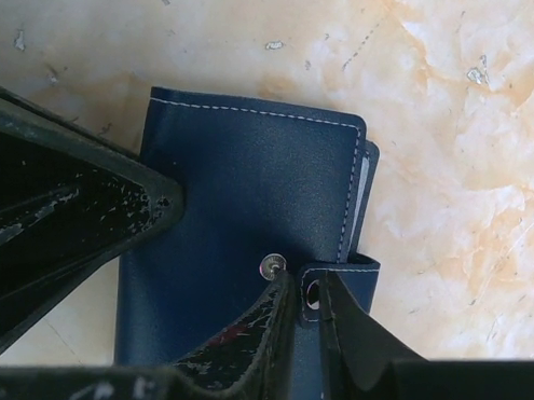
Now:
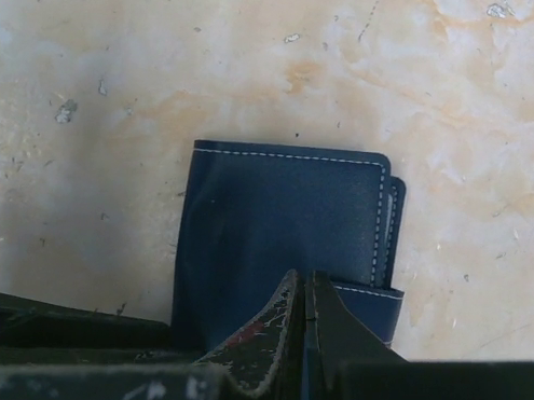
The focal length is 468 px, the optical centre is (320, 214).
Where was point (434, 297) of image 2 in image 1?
hidden
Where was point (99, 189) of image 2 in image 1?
out of view
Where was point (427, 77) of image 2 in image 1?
[398, 125]
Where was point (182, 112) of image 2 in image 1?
[124, 99]
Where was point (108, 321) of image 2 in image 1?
moved
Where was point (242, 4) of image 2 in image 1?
out of view
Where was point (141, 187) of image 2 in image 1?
hidden
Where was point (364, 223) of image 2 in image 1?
moved
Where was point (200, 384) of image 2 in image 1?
on the gripper
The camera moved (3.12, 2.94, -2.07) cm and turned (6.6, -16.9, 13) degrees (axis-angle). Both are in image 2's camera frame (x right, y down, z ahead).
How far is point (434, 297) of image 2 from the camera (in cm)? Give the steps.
Same point in image 1: hidden, so can't triangulate
Depth by eye ≈ 19.1 cm
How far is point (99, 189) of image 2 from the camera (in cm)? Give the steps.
Same point in image 1: out of view, so can't triangulate
Depth by eye ≈ 16.7 cm
